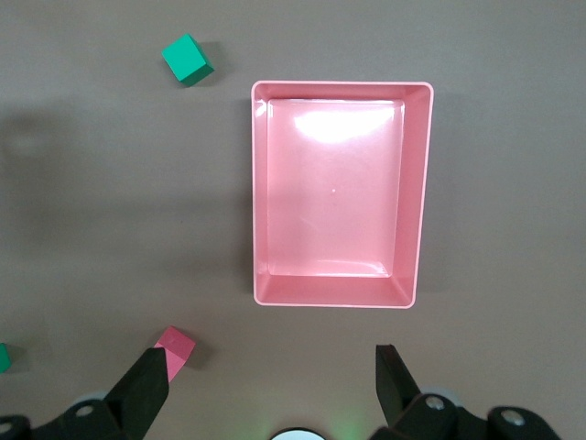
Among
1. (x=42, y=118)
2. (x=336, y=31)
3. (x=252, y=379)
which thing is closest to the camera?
(x=336, y=31)

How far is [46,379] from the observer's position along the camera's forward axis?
701 mm

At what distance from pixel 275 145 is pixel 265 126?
0.038 meters

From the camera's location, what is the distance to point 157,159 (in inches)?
23.39

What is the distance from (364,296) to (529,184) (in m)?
0.332

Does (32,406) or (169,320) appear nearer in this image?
(169,320)

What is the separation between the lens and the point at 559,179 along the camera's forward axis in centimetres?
57.7

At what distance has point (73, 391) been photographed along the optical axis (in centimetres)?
70.6

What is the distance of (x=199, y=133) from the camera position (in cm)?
58.3

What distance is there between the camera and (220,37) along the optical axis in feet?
1.798

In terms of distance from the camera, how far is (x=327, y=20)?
0.537 meters

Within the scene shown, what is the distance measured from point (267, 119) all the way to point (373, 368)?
49.2 centimetres

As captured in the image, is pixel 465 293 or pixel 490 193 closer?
pixel 490 193

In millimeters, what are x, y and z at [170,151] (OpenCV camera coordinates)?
(-208, -117, 591)

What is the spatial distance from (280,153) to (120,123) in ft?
0.886

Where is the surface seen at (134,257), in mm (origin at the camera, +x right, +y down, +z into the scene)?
(-289, 64, 635)

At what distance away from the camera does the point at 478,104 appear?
1.825ft

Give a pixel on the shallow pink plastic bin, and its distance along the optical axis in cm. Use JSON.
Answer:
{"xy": [417, 192], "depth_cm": 51.0}
